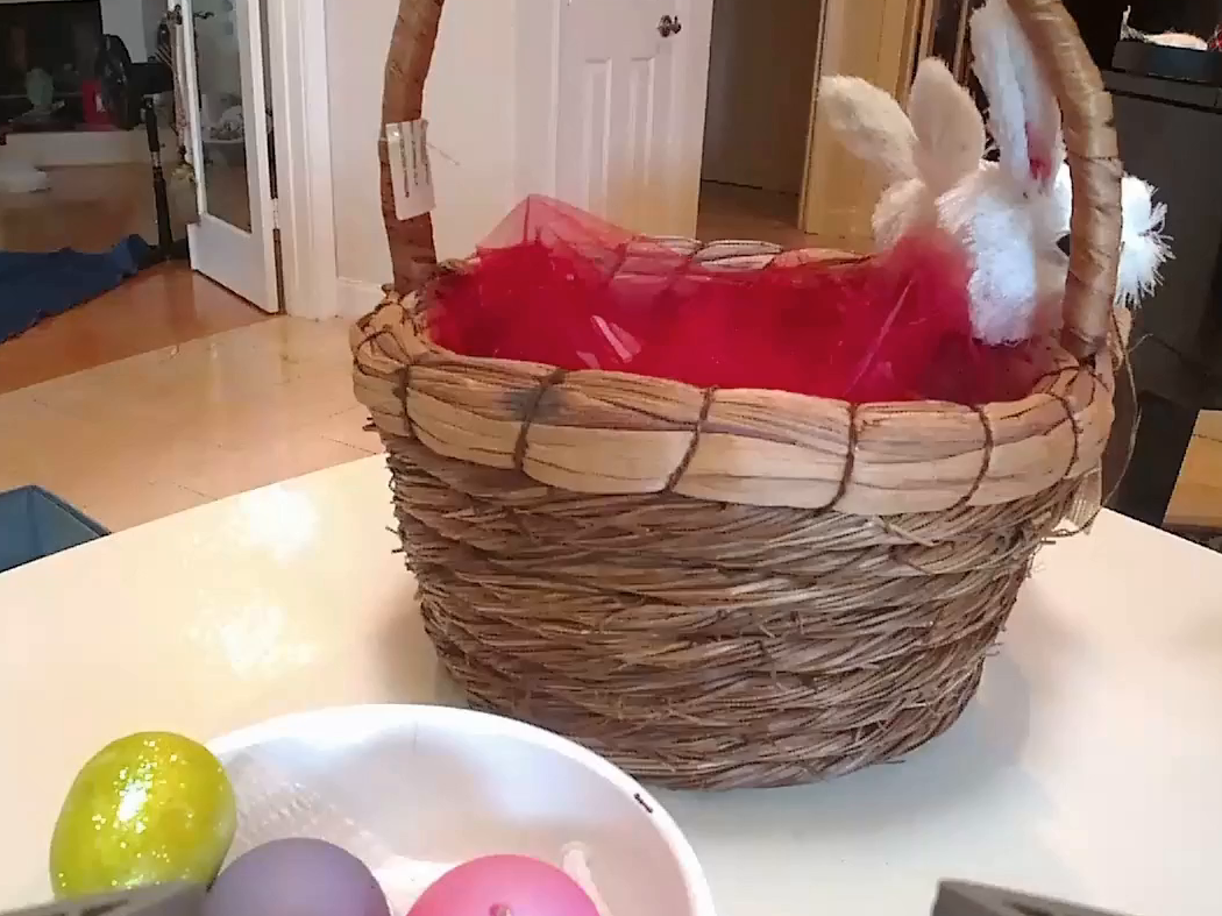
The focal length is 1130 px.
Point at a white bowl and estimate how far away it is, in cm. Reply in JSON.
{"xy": [447, 783], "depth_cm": 28.2}
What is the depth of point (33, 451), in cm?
260.3
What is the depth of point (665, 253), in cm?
44.4
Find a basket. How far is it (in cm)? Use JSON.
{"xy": [716, 583], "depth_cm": 29.3}
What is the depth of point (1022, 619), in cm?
43.9
